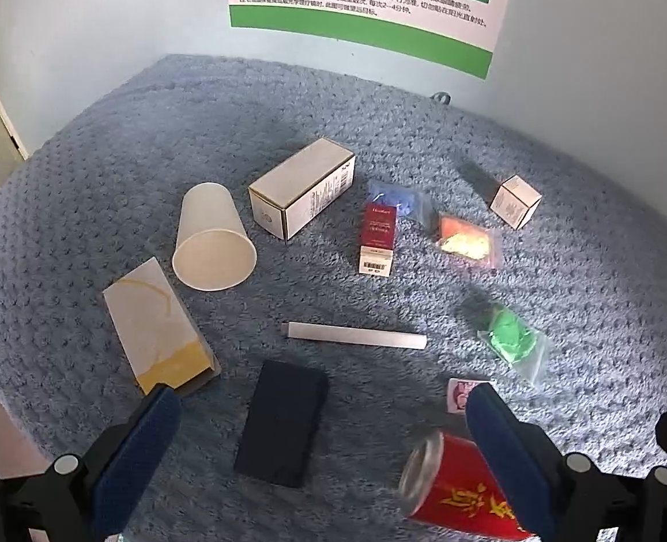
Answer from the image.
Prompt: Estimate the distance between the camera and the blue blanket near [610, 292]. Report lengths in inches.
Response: About 12.3 inches.

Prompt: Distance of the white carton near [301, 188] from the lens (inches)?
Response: About 12.0 inches.

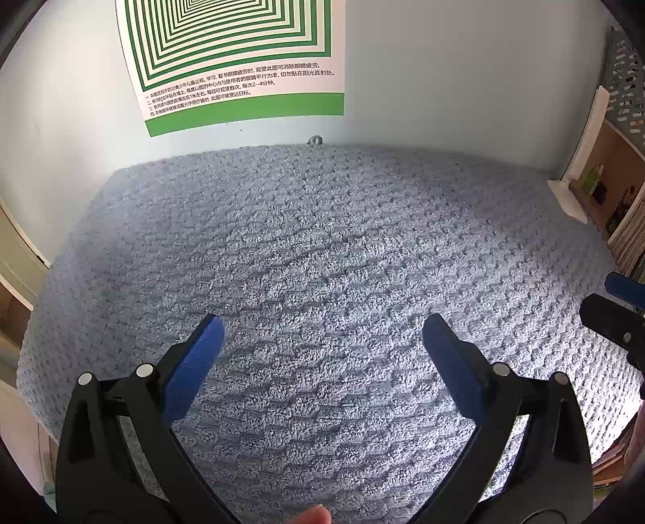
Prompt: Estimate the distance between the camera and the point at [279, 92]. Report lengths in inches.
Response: About 15.6 inches.

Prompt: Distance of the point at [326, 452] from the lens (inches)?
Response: About 6.6 inches.

